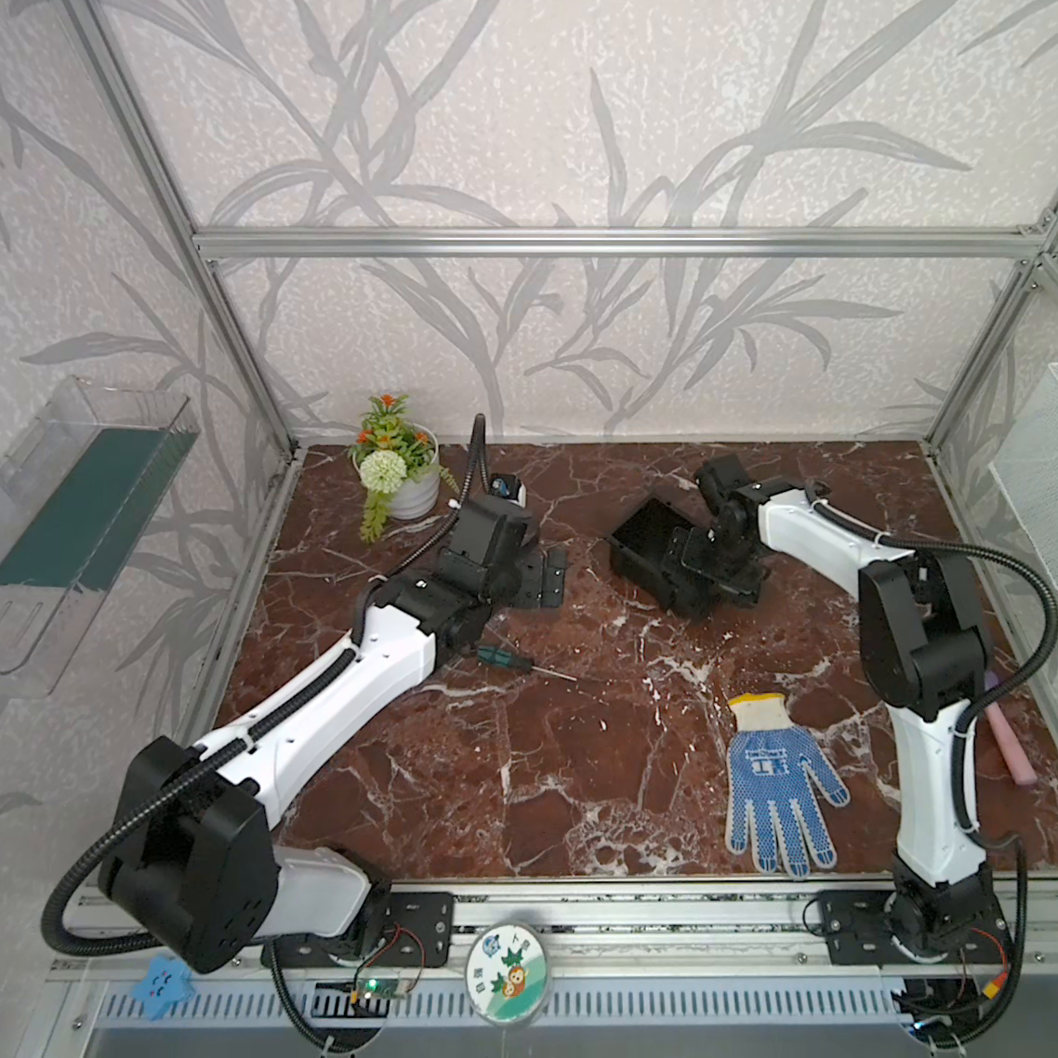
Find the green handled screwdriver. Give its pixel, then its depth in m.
(497, 654), 0.943 m
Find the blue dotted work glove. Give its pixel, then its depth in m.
(775, 768), 0.863 m
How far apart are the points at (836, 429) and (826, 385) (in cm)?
11.3
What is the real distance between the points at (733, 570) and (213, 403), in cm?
81.9
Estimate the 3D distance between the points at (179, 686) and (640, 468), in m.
0.78
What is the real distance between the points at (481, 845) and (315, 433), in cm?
79.2
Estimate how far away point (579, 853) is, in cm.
80.7
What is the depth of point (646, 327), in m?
1.11
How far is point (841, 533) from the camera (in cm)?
65.7
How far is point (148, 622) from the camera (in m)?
0.90
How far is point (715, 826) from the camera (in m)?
0.82
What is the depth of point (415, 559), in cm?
64.1
